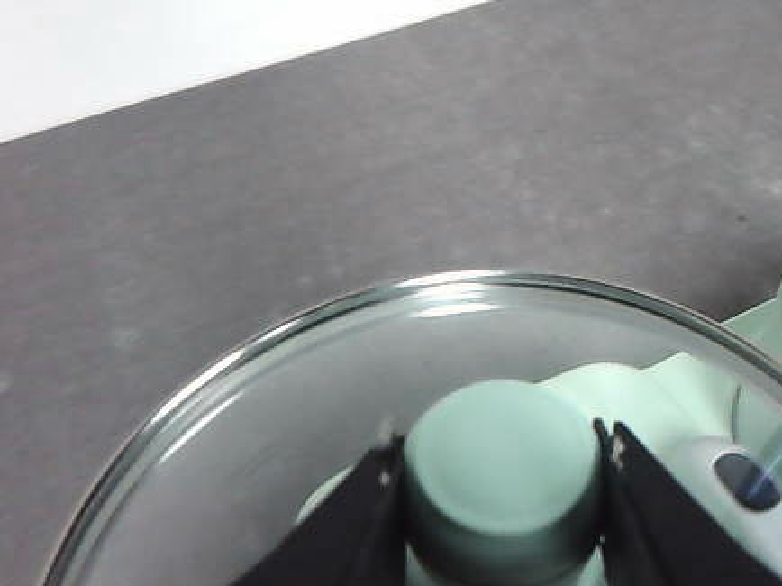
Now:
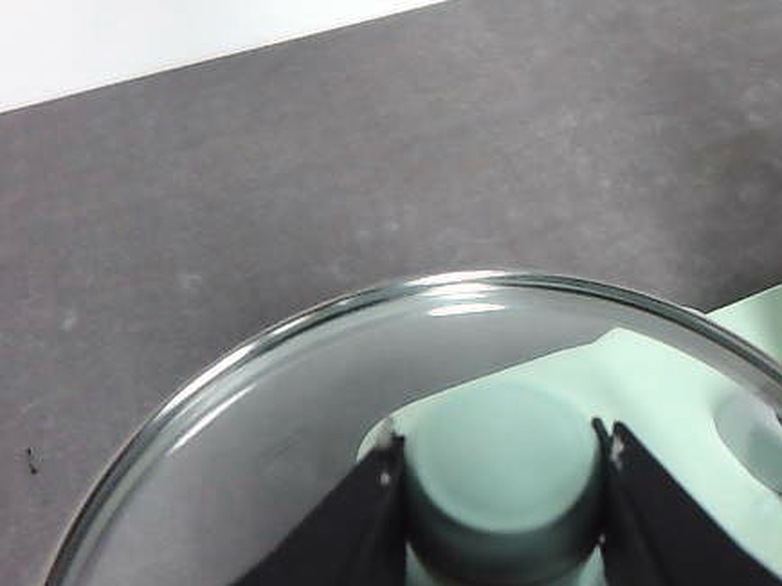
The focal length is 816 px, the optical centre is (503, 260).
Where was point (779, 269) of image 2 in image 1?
[723, 299]
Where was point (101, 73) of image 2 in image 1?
[30, 120]
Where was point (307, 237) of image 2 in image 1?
[247, 285]
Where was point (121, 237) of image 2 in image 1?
[53, 293]
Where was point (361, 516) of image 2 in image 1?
on the gripper
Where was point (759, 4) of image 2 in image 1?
[699, 26]
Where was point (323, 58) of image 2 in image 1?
[261, 96]
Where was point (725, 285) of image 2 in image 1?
hidden
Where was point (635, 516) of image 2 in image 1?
on the gripper
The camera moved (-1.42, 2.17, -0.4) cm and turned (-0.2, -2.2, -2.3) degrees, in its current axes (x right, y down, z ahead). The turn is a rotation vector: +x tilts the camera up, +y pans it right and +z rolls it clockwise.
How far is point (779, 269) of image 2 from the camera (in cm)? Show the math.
Same point in image 1: (723, 299)
Lens distortion: small
Without the rotation = (723, 299) rotated by (0.2, 2.2, 2.3) degrees = (755, 306)
Disparity in y = 306 - 269 = 37 px
Pixels from centre = 306 - 260 = 46 px
Depth = (focal length · move down - pixels from centre · move ahead) / disparity = (816 · 2.17 - 46 · (-0.4)) / 37 = (1770.72 - (-18.4)) / 37 = 1789.12 / 37 = 48.4 cm
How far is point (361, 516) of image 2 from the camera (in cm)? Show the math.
Same point in image 1: it moves with the camera, so can't triangulate
Depth by eye ≈ 9.5 cm
